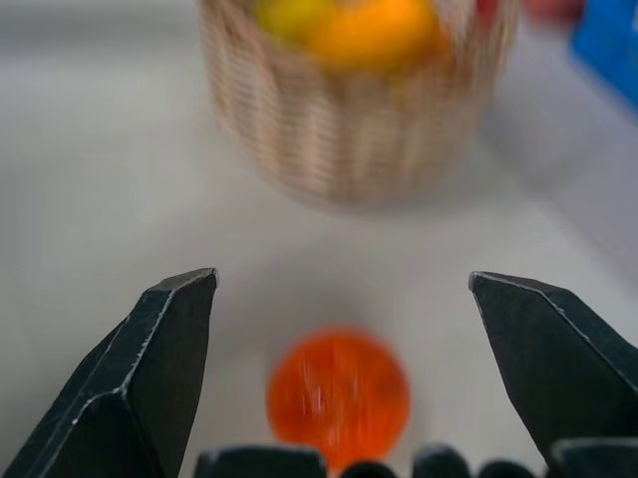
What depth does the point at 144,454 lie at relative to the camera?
0.061 m

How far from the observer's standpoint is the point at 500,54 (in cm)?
22.8

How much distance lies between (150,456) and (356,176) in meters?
0.207

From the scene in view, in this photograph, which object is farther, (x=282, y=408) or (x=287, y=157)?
(x=287, y=157)

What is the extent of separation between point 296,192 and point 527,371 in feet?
0.695

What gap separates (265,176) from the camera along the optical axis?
27.6 cm

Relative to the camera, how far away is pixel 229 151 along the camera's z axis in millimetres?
281

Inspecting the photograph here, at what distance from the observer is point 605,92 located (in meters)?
0.393

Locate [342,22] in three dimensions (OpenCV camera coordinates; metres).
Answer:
(0.019, -0.146, 0.263)

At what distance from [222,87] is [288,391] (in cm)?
18.9

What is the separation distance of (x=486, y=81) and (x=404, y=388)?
171 millimetres

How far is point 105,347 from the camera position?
6.3 cm

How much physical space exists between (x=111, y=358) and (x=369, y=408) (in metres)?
0.123

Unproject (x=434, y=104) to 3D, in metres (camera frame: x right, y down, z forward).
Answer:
(0.063, -0.071, 0.206)

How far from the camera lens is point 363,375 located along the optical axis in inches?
6.43

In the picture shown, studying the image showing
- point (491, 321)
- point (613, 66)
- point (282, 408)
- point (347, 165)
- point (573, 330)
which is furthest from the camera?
point (613, 66)

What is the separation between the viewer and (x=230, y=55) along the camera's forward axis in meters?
0.218

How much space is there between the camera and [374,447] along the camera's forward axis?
0.535 ft

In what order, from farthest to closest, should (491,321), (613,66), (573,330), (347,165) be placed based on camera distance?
(613,66), (347,165), (491,321), (573,330)

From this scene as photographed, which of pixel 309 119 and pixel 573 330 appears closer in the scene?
pixel 573 330

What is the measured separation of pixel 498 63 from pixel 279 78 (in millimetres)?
128

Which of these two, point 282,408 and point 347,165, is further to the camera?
point 347,165

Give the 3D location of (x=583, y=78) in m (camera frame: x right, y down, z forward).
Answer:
(0.277, -0.165, 0.398)
